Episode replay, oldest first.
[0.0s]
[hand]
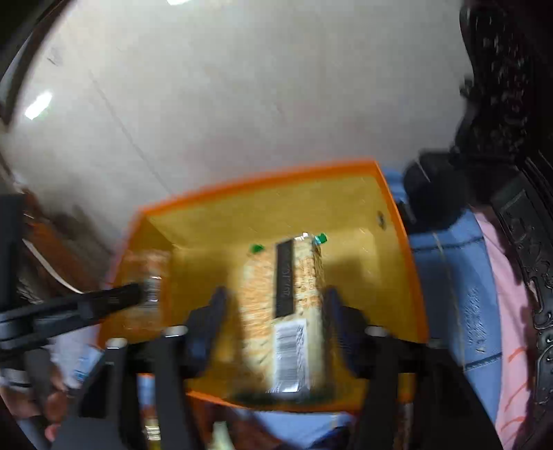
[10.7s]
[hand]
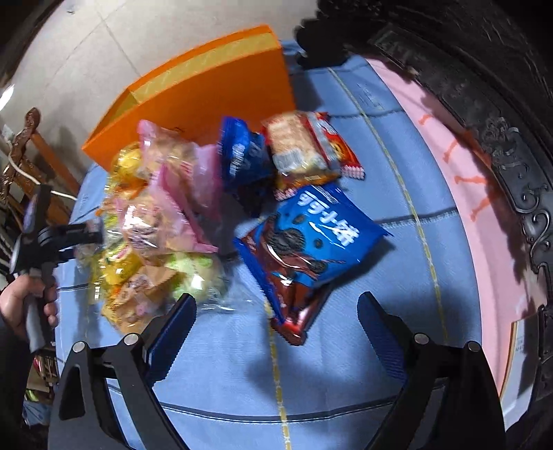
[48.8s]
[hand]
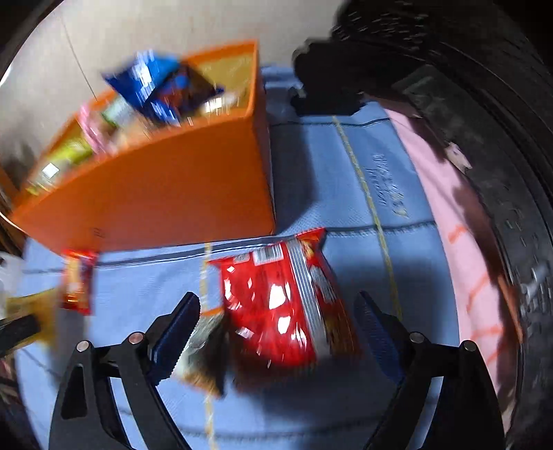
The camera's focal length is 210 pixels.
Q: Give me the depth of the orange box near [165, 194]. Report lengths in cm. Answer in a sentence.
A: I'd say 11.7 cm.
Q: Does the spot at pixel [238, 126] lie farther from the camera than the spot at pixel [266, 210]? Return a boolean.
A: False
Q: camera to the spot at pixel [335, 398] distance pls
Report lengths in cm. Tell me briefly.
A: Roughly 11.2 cm.
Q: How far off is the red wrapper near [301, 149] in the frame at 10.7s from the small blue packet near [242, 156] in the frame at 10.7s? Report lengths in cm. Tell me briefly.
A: Around 5.5 cm, point to point.
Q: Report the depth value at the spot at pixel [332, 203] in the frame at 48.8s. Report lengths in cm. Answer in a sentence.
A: Its depth is about 18.9 cm.
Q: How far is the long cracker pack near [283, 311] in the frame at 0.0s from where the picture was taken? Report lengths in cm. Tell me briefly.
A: Depth: 9.4 cm.
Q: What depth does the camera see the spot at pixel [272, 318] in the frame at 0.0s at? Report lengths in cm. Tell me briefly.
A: Approximately 9.3 cm.
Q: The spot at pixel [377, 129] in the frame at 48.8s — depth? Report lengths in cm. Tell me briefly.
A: Maybe 23.9 cm.
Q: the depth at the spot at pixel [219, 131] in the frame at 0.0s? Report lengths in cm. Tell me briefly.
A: 25.0 cm from the camera.
